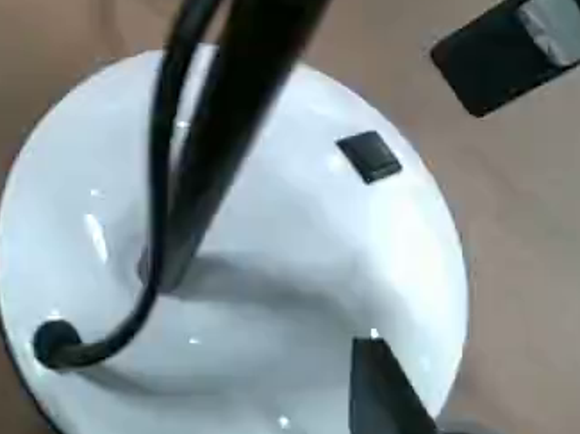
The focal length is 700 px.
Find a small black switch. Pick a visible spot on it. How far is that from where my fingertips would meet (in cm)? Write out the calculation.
Where the fingertips would meet: pixel (157, 349), depth ≈ 15.6 cm
Small black switch: pixel (370, 154), depth ≈ 22.2 cm
Forward = object depth − fingertip depth = 22.2 − 15.6 = 6.6 cm
Right of the fingertips ≈ 6.5 cm
Down from the fingertips ≈ -4.1 cm
Distance = √(forward² + right² + down²) = √(6.6² + 6.5² + (-4.1)²) = 10.1 cm
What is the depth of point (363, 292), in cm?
20.0
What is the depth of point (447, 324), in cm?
20.3
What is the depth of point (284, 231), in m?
0.204
